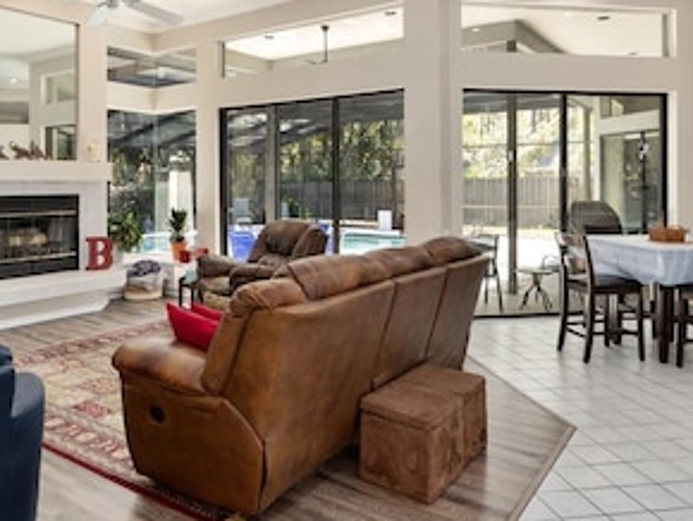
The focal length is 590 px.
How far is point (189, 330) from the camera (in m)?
2.721
